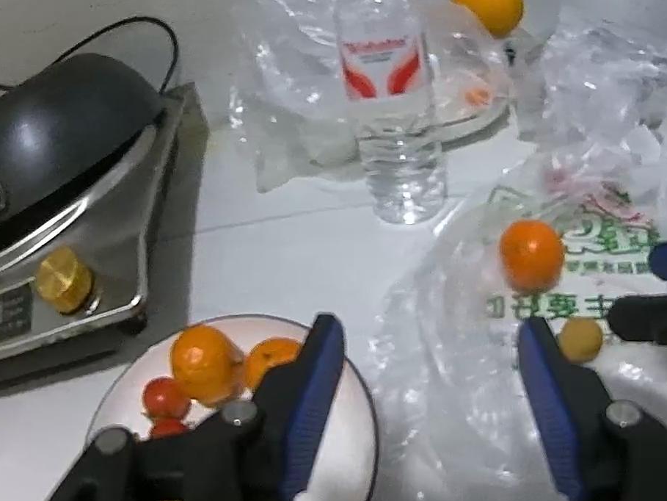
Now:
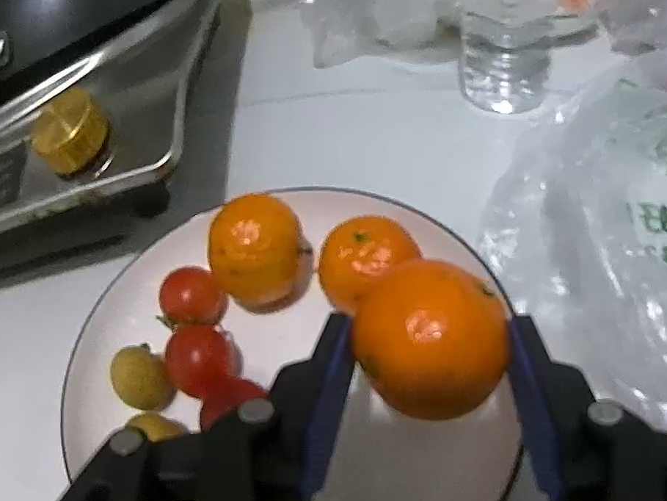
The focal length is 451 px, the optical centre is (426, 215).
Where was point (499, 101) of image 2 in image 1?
[405, 213]
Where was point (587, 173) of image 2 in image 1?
[429, 294]
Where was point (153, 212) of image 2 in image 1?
[136, 331]
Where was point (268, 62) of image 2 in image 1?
[221, 187]
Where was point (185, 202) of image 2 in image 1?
[159, 322]
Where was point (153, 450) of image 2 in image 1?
on the gripper
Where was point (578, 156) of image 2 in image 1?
[426, 279]
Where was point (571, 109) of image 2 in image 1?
[444, 225]
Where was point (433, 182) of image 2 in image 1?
[343, 296]
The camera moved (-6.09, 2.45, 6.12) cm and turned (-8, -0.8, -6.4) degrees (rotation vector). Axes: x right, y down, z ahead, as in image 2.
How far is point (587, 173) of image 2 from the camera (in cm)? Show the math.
In image 1: (429, 294)
Lens distortion: too large to triangulate
Depth: about 16.8 cm
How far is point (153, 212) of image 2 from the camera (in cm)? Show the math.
In image 1: (136, 331)
Lens distortion: too large to triangulate
Depth: about 23.7 cm
